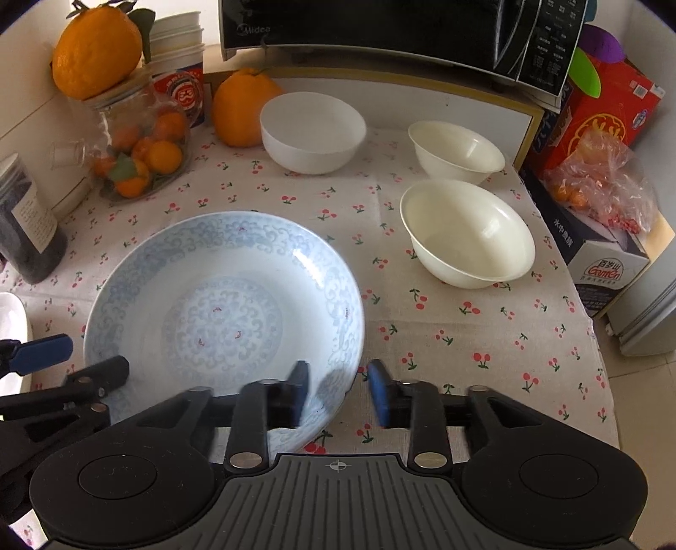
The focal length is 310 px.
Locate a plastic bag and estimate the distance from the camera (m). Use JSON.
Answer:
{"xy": [599, 181], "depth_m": 0.419}

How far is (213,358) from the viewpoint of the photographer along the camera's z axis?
184 millimetres

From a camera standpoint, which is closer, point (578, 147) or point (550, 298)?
point (550, 298)

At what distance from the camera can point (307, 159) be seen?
0.902ft

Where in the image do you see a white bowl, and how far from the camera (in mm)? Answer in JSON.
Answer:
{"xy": [312, 131], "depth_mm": 313}

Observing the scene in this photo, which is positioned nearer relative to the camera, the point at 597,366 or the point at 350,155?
the point at 597,366

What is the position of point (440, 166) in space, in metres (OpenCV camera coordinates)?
(0.103, -0.128, 0.293)

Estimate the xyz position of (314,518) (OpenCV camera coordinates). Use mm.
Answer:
(-4, 37, 42)

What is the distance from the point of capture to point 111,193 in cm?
26.9

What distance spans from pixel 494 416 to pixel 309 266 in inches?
6.42

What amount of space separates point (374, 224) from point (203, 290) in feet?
0.509

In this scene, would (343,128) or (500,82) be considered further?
(500,82)

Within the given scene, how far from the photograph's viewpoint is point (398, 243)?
26.4 cm

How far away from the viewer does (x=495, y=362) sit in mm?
203

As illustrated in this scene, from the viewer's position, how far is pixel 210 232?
0.220 meters

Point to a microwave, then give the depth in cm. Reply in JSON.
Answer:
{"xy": [402, 30], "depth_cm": 26.4}

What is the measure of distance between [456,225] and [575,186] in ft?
1.280

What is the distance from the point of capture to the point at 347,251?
0.839ft

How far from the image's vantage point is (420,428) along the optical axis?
0.223 feet

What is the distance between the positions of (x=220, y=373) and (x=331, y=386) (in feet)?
0.251
